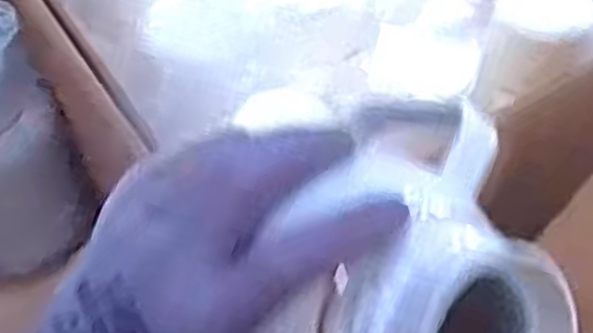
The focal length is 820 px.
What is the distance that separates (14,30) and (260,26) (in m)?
0.204

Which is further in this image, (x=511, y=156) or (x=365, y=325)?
(x=511, y=156)

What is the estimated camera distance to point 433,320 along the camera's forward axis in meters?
0.250

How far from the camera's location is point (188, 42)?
0.671m

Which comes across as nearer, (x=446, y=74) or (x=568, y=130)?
(x=568, y=130)

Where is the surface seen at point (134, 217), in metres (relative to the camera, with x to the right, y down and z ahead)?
(-0.059, 0.018, 0.295)

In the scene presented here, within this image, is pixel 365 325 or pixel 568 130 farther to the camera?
pixel 568 130

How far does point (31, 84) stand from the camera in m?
0.707

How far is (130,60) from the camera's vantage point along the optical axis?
65.8cm

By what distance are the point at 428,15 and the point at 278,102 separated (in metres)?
0.213

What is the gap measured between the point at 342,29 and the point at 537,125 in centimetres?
16.9

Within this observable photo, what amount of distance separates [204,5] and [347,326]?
47.7 centimetres

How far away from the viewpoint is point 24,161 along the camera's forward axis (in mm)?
746

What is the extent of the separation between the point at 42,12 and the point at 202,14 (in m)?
0.133

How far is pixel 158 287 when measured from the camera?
270mm

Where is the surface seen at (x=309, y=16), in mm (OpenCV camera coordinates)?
(10, -122, 680)

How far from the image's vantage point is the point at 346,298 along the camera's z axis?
272 mm

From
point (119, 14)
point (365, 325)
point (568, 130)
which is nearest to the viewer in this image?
point (365, 325)

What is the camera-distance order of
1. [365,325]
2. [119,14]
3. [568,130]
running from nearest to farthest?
[365,325], [568,130], [119,14]

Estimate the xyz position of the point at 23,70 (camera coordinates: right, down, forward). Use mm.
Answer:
(-235, -83, 700)

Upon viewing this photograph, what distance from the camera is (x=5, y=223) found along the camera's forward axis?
0.797 metres

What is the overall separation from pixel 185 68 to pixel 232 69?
3.7 centimetres

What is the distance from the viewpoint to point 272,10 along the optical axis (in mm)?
689
